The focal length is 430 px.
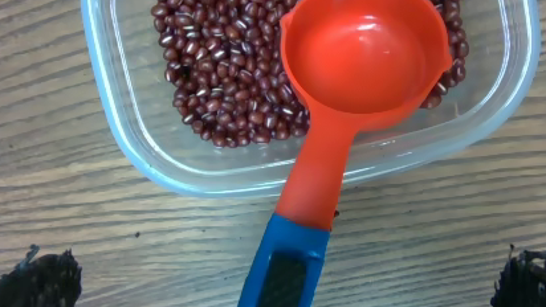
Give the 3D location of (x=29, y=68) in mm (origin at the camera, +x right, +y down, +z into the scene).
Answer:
(-135, -48, 242)

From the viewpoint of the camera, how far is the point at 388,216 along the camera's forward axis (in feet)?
0.749

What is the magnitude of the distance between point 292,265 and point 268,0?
115 mm

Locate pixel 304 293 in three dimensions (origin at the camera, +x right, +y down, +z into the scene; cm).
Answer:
(1.0, 4.6, 14.5)

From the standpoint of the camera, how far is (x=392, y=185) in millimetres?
225

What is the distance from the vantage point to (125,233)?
0.249 metres

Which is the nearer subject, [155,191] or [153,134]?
[153,134]

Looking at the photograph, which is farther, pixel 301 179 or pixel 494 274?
pixel 494 274

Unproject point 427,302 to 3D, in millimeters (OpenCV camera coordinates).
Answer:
(83, 80, 233)

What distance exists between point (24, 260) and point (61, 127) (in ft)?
0.268

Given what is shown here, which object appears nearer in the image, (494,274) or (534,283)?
(534,283)

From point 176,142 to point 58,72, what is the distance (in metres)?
0.082

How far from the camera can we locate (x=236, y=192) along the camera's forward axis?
164 mm

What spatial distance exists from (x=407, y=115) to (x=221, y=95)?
88mm

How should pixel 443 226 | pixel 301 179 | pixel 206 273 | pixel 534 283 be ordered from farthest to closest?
pixel 206 273 → pixel 443 226 → pixel 301 179 → pixel 534 283

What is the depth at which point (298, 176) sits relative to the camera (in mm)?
151

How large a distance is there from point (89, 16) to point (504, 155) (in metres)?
0.202

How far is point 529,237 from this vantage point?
22.1cm

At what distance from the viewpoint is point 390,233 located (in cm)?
23.0

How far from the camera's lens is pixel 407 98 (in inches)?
6.49

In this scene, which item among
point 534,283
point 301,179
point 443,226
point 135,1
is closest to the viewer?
point 534,283

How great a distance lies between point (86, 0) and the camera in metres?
0.154

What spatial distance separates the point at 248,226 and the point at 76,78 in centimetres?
12.5
